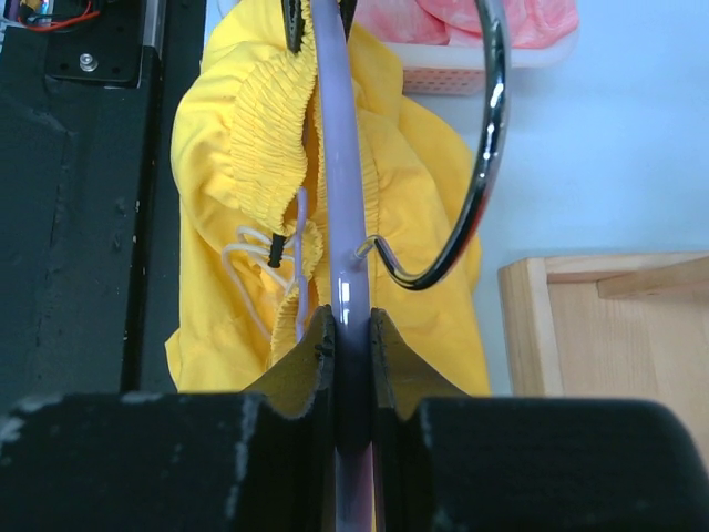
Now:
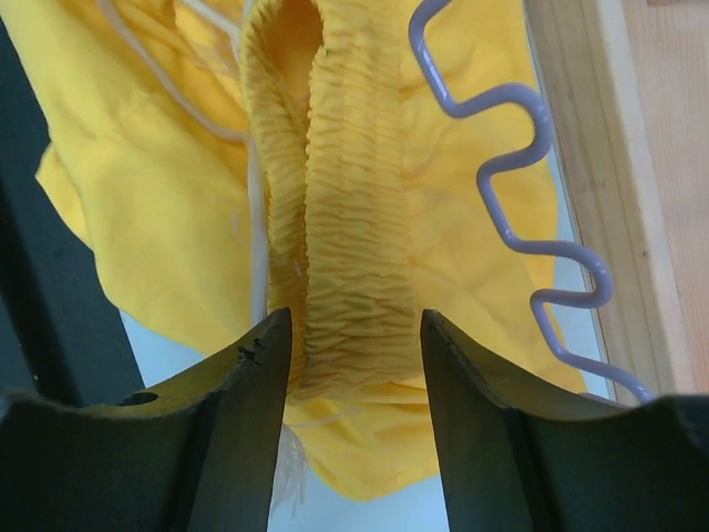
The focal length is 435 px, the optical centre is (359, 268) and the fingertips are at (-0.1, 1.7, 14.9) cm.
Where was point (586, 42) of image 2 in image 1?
[525, 312]
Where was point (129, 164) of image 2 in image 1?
[209, 356]
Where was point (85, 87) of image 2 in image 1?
[203, 312]
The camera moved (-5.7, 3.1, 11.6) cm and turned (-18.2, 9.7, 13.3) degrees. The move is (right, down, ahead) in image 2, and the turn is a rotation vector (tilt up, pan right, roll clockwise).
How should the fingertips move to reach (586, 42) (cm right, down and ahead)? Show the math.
Same point in image 1: (525, 312)
Lens distortion: small
Without the rotation = (525, 312) rotated by (18.2, -9.7, -13.3) degrees = (438, 144)
Parallax in x = 438 − 586 = -148 px
Pixels from centre = 438 − 359 = 79 px
Depth = (focal length × move right − pixels from centre × move ahead) ÷ parallax = (435 × (-5.7) − 79 × 11.6) ÷ (-148) = (-2479.5 − 916.4) ÷ (-148) = -3395.9 ÷ (-148) = 22.9 cm
Right of the camera ≈ 12.1 cm
Down from the camera ≈ -12.0 cm
From the fingertips = (right, down, depth) − fingertips = (12.1, -12.0, 22.9) − (-0.1, 1.7, 14.9) = (12.2, -13.7, 8.0) cm
Between the fingers? no
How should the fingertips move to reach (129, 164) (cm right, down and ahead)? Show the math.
Same point in image 1: (209, 356)
Lens distortion: small
Without the rotation = (209, 356) rotated by (18.2, -9.7, -13.3) degrees = (136, 261)
Parallax in y = 261 − 164 = 97 px
Pixels from centre = 261 − 268 = -7 px
Depth = (focal length × move down − pixels from centre × move ahead) ÷ parallax = (435 × 3.1 − (-7) × 11.6) ÷ 97 = (1348.5 − (-81.2)) ÷ 97 = 1429.7 ÷ 97 = 14.7 cm
Right of the camera ≈ -7.9 cm
Down from the camera ≈ -3.6 cm
From the fingertips = (right, down, depth) − fingertips = (-7.9, -3.6, 14.7) − (-0.1, 1.7, 14.9) = (-7.8, -5.3, -0.2) cm
Between the fingers? no
